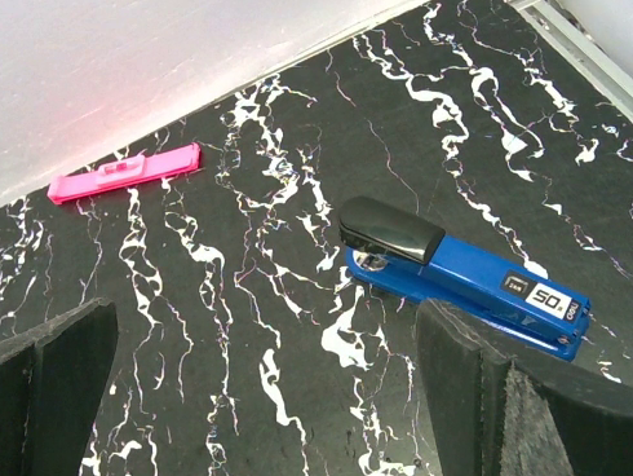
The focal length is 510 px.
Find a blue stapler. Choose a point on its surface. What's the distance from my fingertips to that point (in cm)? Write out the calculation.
Where the fingertips would meet: pixel (265, 308), depth: about 14.9 cm
Blue stapler: pixel (399, 252), depth: about 28.9 cm
Ahead = object depth - fingertip depth = 28.9 - 14.9 = 14.0 cm
Right of the fingertips: about 6.9 cm
Down from the fingertips: about -1.5 cm
Total distance = sqrt(ahead^2 + right^2 + down^2) = sqrt(14.0^2 + 6.9^2 + (-1.5)^2) = 15.7 cm
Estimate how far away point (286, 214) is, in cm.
40.0
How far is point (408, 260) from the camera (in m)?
0.288
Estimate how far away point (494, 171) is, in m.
0.357
